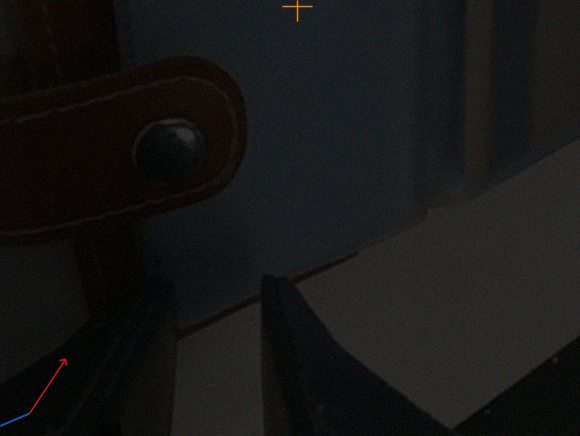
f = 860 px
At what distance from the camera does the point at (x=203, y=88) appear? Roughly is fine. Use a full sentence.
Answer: The distance from the camera to the point at (x=203, y=88) is 0.11 meters.
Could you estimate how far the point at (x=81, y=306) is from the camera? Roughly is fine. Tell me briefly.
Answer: The depth of the point at (x=81, y=306) is 0.15 meters.
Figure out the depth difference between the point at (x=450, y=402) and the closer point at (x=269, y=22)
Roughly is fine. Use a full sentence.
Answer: The range offset of the point at (x=450, y=402) beyond the point at (x=269, y=22) is 0.12 meters.
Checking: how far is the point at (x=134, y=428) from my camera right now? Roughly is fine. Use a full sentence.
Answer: In this image, the depth of the point at (x=134, y=428) is roughly 0.10 meters.
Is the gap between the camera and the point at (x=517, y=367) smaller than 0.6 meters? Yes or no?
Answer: Yes.
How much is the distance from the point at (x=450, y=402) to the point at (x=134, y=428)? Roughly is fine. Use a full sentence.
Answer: The straight-line distance between the point at (x=450, y=402) and the point at (x=134, y=428) is 0.16 meters.
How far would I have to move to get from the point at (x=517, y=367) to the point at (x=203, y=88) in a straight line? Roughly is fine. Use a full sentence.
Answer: The real-world distance between the point at (x=517, y=367) and the point at (x=203, y=88) is approximately 0.18 meters.
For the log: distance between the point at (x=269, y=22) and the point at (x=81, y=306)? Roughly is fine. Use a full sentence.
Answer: Measured in 3D, the distance from the point at (x=269, y=22) to the point at (x=81, y=306) is 0.06 meters.
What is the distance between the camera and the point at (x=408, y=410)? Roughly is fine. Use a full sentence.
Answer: From the viewpoint of this photo, the point at (x=408, y=410) is 0.09 meters away.
